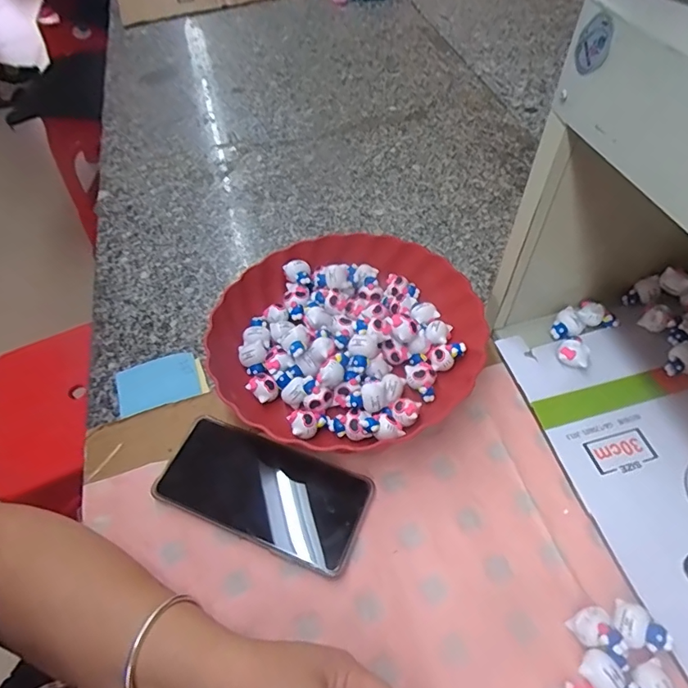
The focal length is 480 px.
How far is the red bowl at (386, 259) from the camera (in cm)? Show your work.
Opposite edges: (205, 338), (489, 338)
True span ≈ 27.0 cm
Span in pixels = 489 − 205 = 284 px
Depth = focal length × true span ÷ span in pixels = 480 × 27.0 ÷ 284 = 45.6 cm
